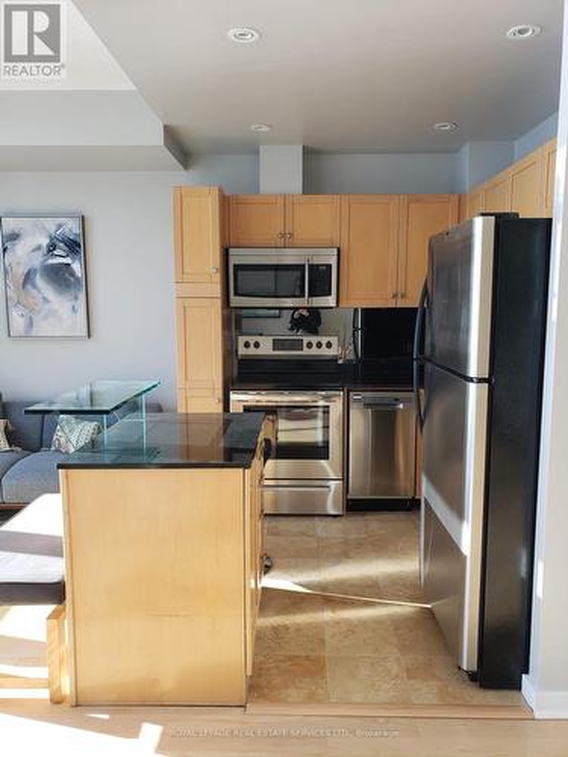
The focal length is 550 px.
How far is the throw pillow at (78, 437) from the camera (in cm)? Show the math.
Edges: (53, 433), (98, 433)
Physical size ~ 32.5 cm
Apparent size = 98 - 53 = 45 px
Distance from the camera = focal length * physical size / apparent size = 550 * 32.5 / 45 = 397.2 cm
